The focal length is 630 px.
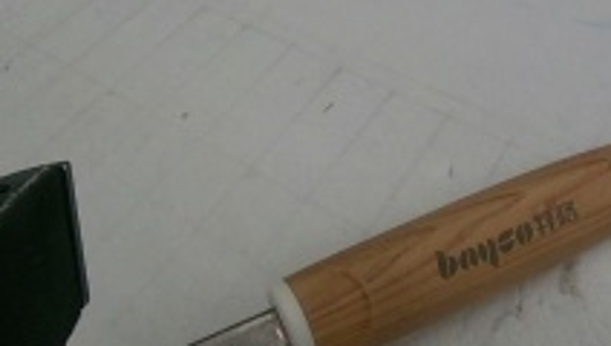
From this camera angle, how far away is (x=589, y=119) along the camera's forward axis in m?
0.181

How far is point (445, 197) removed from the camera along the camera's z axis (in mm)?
168

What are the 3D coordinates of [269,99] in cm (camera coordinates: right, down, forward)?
(-1.1, -2.3, 19.3)

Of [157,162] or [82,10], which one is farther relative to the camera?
[82,10]

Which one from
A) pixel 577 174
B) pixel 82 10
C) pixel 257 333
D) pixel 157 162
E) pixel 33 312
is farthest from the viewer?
pixel 82 10

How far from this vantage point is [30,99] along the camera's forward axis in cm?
19.9

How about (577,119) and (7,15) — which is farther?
(7,15)

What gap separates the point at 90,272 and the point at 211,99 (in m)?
0.064

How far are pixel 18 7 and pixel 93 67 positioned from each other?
48mm

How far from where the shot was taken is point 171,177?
0.582ft

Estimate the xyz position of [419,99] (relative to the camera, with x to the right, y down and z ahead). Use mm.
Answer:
(34, -22, 189)

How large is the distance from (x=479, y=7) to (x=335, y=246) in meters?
0.105

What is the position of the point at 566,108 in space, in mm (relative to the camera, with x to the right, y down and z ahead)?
(77, -19, 184)

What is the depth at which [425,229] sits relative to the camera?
0.467 ft

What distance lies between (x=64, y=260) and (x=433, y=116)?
0.122 meters

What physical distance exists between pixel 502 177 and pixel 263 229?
0.220ft

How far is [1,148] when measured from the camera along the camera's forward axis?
18.7 cm

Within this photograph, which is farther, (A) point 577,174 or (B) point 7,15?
(B) point 7,15

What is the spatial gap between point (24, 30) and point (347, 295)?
0.158 m

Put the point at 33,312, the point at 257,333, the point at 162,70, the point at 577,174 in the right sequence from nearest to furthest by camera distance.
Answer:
the point at 33,312, the point at 257,333, the point at 577,174, the point at 162,70

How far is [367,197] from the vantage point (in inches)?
6.66

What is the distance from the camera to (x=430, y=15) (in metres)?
0.211

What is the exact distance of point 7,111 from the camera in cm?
19.6
